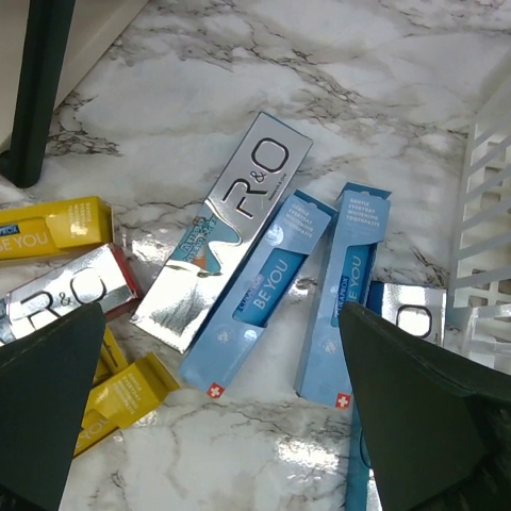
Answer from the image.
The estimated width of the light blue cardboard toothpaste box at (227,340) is 1.5 inches.
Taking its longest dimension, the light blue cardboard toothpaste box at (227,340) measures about 6.6 inches.
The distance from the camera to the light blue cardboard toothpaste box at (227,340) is 12.0 inches.
